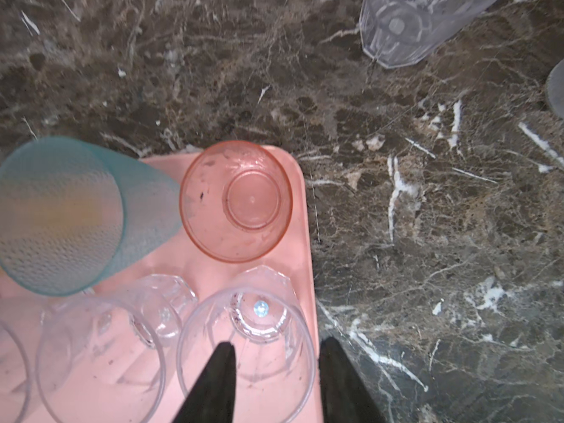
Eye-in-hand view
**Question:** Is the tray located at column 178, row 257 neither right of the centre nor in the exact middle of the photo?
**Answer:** yes

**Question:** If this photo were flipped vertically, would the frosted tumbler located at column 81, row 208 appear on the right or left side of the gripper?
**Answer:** left

